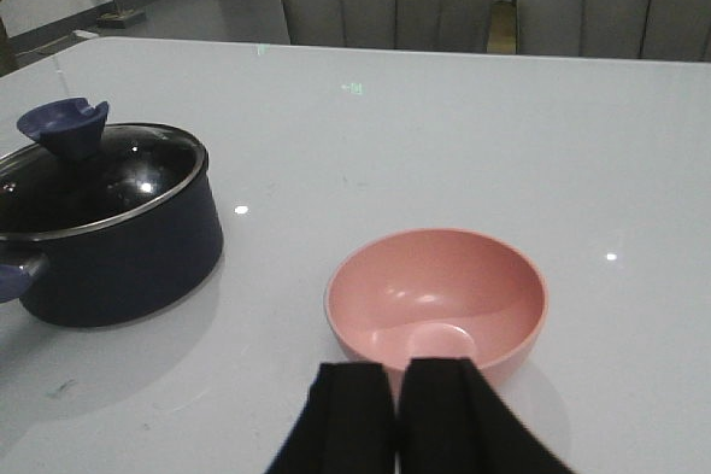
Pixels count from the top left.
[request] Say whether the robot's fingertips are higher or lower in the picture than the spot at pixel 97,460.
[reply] The robot's fingertips are higher in the picture.
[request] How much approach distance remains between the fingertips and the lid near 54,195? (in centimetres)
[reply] About 30.2 cm along the axis.
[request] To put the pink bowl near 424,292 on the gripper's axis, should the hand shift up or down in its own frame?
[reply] Move down.
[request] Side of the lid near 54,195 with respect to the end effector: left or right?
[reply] For the lid near 54,195, it's left.
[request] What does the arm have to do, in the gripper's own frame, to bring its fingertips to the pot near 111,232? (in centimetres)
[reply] Move 18.1 cm left, 5.9 cm down and 26.6 cm forward.
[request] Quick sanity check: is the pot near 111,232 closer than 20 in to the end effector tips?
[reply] Yes.
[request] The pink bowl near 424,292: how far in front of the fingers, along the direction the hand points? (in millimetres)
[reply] Something like 280 mm.
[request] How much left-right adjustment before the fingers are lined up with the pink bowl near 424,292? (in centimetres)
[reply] Estimate: 2.4 cm right.
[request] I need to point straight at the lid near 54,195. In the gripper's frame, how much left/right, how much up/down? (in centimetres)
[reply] The sideways and vertical offset from the gripper's axis to the lid near 54,195 is 23.3 cm left and 4.5 cm down.
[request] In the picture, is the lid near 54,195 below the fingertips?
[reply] No.
